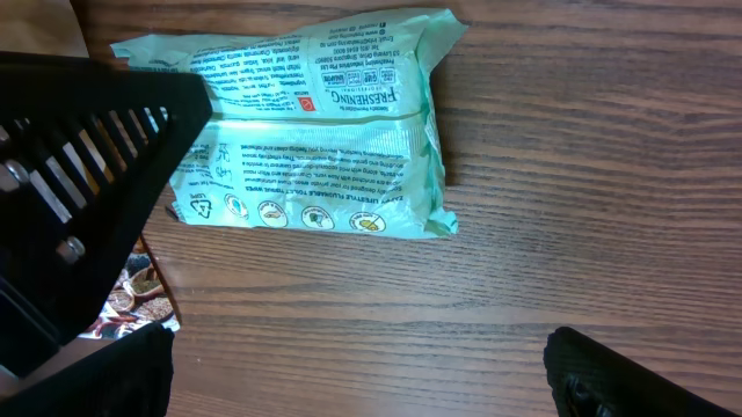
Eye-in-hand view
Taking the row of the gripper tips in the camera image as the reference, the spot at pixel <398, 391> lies below it.
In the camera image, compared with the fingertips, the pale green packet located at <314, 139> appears higher.
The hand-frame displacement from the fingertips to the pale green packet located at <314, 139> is 1.8 centimetres to the left, 4.0 centimetres up and 5.0 centimetres forward.
